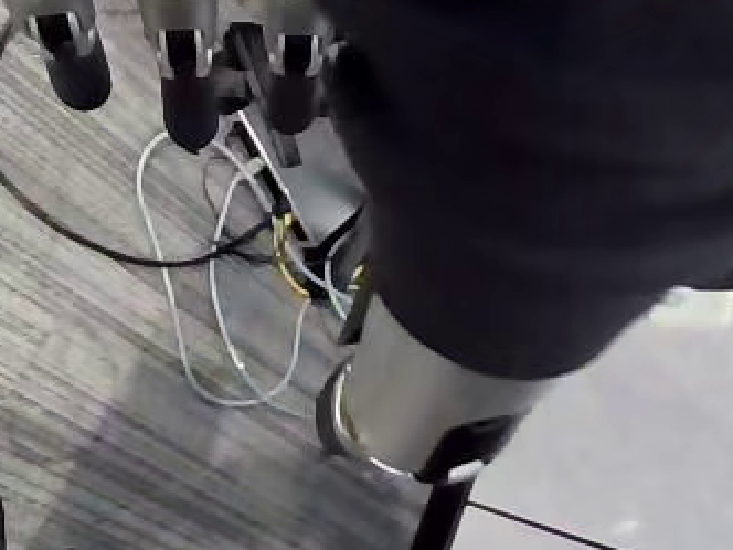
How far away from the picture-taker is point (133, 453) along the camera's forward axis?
0.60m

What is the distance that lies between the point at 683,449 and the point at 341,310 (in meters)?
0.37

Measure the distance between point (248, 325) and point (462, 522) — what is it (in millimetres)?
353

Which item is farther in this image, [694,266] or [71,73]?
[71,73]

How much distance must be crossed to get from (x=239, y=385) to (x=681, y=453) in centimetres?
44.3

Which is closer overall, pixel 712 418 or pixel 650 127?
pixel 650 127

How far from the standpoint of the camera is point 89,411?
1.863ft

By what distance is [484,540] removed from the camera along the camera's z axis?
2.599 feet

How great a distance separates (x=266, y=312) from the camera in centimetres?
70.0

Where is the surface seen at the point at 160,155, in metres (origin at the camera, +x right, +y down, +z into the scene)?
(-0.203, -0.117, 0.620)

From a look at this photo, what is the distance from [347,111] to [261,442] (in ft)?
2.19

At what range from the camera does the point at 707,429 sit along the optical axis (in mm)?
724

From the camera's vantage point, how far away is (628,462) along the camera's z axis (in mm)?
751

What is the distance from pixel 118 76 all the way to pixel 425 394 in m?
0.59

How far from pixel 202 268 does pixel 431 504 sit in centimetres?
42.5

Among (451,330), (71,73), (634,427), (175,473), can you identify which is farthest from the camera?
(634,427)

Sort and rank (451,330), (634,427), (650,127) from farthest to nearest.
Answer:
(634,427), (451,330), (650,127)

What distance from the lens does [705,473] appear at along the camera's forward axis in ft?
2.31

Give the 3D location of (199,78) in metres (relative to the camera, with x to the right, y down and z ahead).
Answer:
(-0.043, -0.051, 0.163)

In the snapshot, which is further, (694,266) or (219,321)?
(219,321)

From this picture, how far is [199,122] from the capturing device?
0.18 m

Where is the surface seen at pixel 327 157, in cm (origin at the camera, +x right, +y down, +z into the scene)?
(-4.3, -12.8, 71.4)

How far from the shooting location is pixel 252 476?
2.244ft
